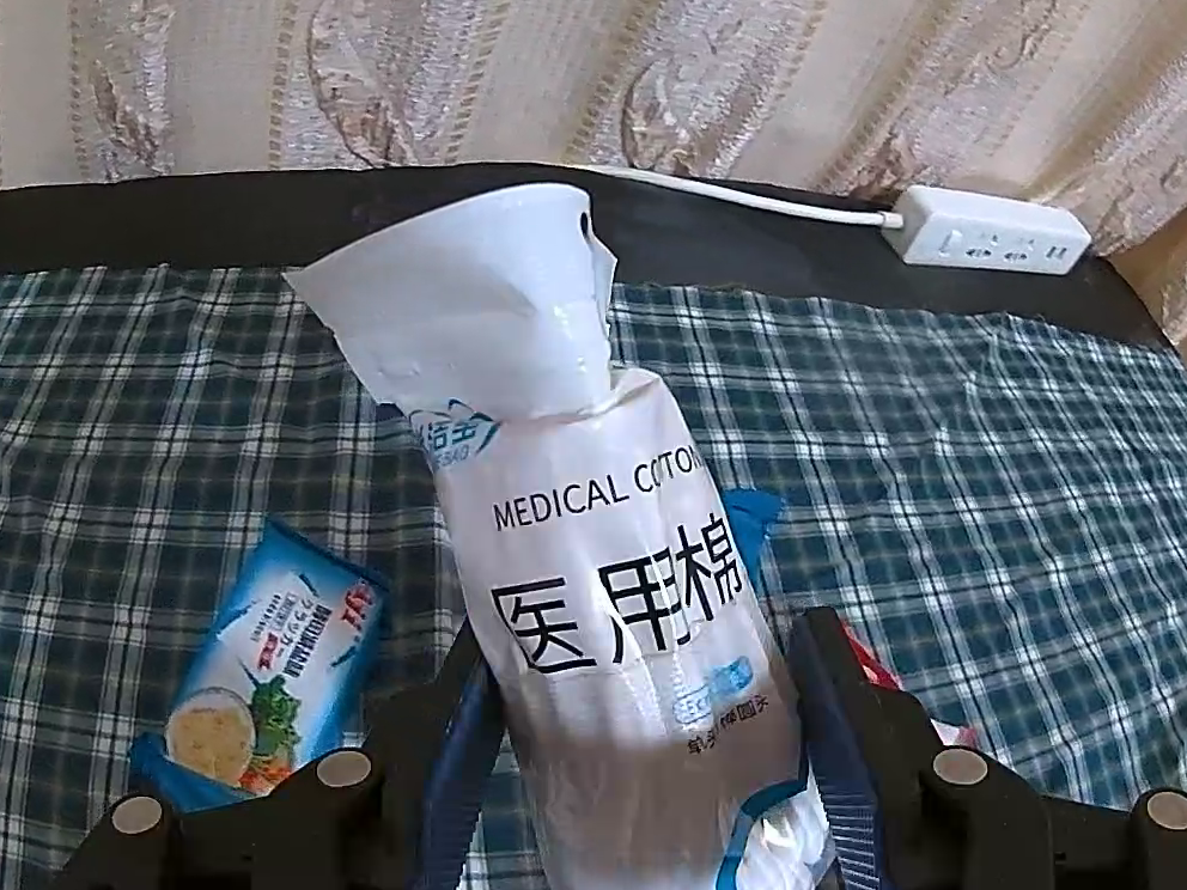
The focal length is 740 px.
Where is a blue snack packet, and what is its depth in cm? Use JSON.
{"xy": [272, 671], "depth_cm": 18.2}
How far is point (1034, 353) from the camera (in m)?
0.425
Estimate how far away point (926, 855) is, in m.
0.066
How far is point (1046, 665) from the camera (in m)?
0.275
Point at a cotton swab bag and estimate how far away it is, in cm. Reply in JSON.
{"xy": [631, 623], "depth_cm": 9.4}
